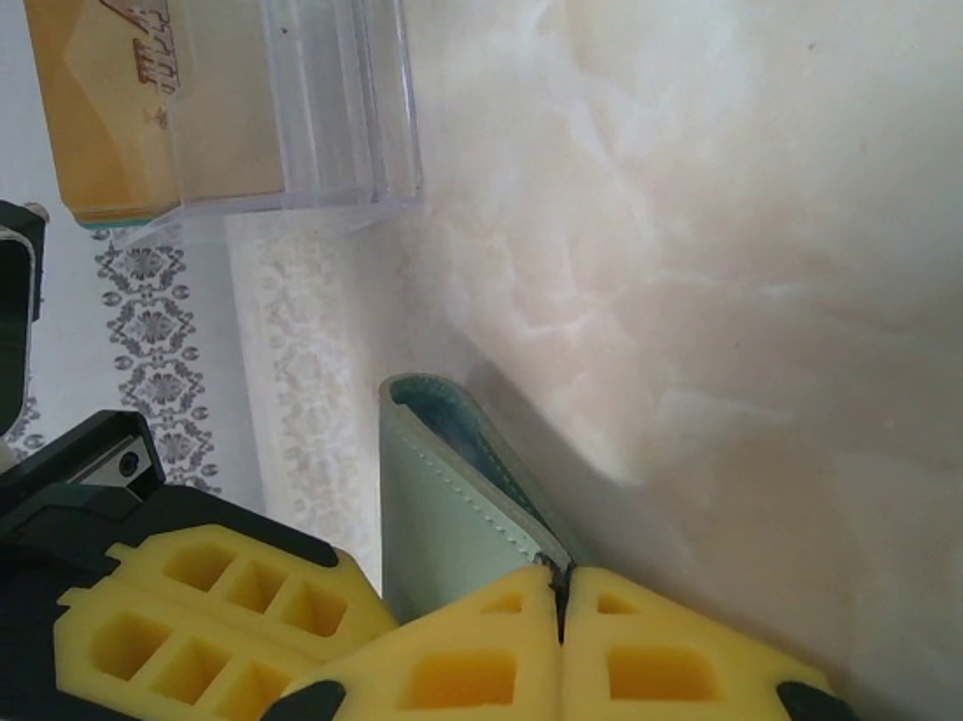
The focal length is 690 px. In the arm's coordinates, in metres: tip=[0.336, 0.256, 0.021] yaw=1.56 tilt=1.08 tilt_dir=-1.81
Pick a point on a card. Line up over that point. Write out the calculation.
Card: at (149, 77)
Where the gripper would land: (629, 584)
Error right in the image ≈ -0.132 m
Error up in the image ≈ 0.081 m
Image right, in the arm's axes = (cos(yaw), sin(yaw)) = (cos(1.56), sin(1.56)) = (0.011, 1.000)
Image up, in the arm's axes = (-sin(yaw), cos(yaw)) = (-1.000, 0.011)
Move = error right · image right + error up · image up = -0.132 · (0.011, 1.000) + 0.081 · (-1.000, 0.011) = (-0.082, -0.131) m
Target = tip + move = (0.336, 0.256) + (-0.082, -0.131) = (0.254, 0.125) m
Length of the move = √((-0.082)² + (-0.131)²) = 0.155 m
Already lined up (within 0.02 m)? 0.155 ≥ 0.02, so no
